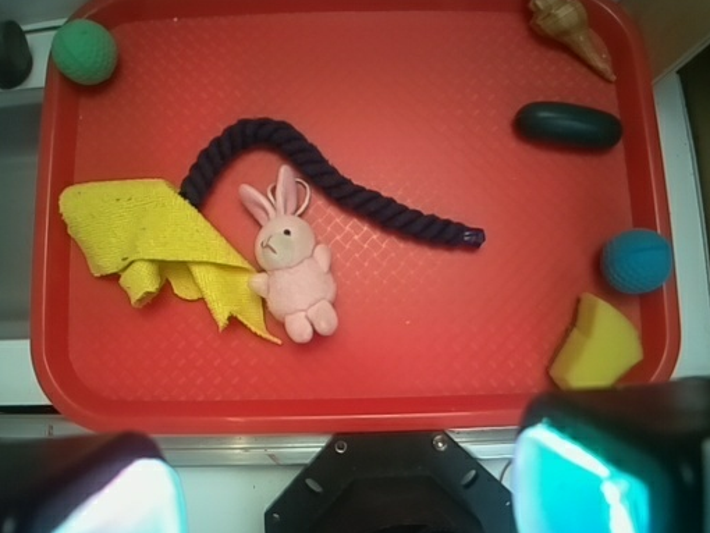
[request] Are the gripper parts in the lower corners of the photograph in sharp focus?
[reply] No, the gripper parts in the lower corners appear blurred.
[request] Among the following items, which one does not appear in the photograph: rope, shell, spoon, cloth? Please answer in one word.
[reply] Spoon
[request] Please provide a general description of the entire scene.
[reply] The photograph looks down on a tray holding an assortment of small objects, including a plush rabbit, a length of rope, a cloth, two balls and a shell. A smooth dark oblong object and a yellow wedge-shaped piece also rest on the tray. Parts of the gripper are visible along the lower edge.
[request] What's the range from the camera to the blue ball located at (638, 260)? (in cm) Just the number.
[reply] 27.6
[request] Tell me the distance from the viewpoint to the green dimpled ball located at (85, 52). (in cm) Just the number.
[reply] 30.4
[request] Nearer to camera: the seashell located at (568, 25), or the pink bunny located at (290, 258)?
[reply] pink bunny
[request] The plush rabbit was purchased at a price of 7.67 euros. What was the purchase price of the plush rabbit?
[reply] The plush rabbit was purchased for 7.67 euros.
